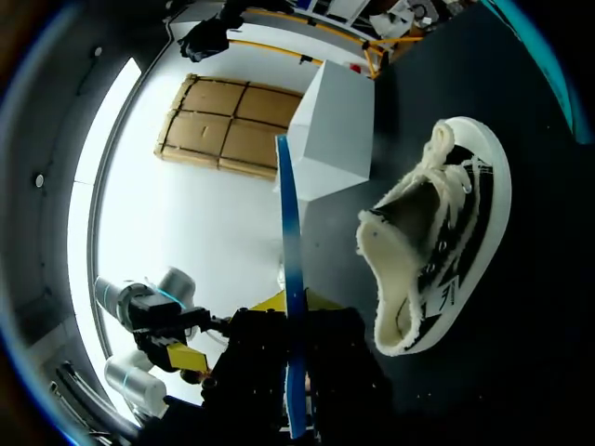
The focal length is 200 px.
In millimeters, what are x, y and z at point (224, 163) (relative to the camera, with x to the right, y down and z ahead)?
(-547, -424, 1326)

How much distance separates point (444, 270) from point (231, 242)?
1.49 meters

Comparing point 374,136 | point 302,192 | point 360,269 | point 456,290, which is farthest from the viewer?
point 302,192

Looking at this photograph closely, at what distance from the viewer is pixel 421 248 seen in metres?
0.10

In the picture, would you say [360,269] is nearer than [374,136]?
Yes

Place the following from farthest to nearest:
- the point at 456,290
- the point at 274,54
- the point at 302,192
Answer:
the point at 274,54 → the point at 302,192 → the point at 456,290

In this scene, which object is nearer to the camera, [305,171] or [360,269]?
[360,269]

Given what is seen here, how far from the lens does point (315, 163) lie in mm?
347

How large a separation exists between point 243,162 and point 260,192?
0.28 metres

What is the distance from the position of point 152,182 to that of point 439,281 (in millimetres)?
1792

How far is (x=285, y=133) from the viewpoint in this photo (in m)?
1.39

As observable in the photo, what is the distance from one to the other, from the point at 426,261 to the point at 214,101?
1727 mm

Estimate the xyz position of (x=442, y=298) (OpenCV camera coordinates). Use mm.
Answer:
(115, 62, 117)

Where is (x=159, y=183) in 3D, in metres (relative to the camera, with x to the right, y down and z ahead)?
(-1.143, -0.306, 1.293)

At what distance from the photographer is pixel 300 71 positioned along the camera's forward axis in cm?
146.2

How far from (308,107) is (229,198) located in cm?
105.7

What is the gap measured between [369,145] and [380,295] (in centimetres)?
30.7

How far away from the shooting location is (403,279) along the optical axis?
0.592 ft

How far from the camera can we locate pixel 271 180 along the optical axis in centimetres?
148.0

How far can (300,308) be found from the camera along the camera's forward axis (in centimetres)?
8.3

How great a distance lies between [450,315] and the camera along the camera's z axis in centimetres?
12.4

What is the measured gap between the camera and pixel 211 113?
128.1cm

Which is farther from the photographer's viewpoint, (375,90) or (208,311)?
(375,90)
